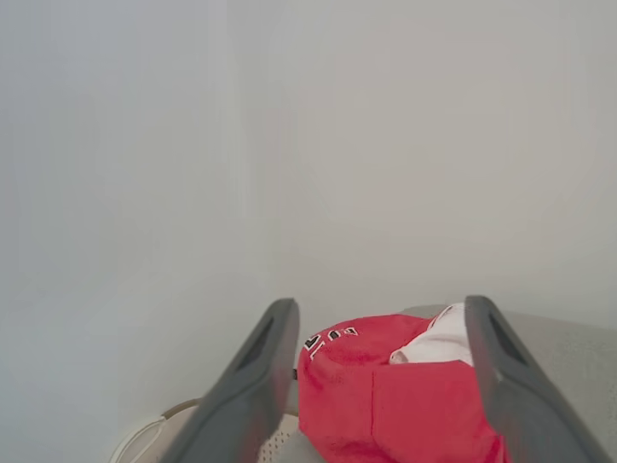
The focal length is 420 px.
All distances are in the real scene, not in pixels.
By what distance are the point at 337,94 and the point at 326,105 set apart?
2.7 centimetres

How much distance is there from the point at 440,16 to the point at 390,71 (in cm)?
9.9

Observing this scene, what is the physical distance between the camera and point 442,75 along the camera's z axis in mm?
559

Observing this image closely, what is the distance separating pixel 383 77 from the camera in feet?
1.98

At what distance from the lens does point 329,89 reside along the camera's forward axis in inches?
25.87

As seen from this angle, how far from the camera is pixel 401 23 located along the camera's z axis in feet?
1.83

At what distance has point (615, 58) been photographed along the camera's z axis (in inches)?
17.10

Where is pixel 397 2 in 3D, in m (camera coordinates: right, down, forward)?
(0.119, -0.309, 0.551)

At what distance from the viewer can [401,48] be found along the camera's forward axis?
57.3 cm

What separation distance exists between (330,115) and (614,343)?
1.660ft

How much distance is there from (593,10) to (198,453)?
1.918 ft

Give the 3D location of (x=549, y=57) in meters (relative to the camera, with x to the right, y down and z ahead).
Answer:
(0.300, -0.221, 0.479)

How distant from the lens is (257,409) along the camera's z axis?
7.7 centimetres

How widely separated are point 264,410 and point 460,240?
599 mm

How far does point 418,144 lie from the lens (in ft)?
2.02

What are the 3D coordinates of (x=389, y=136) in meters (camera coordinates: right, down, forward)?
(0.124, -0.147, 0.635)

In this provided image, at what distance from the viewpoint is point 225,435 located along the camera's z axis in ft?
0.23
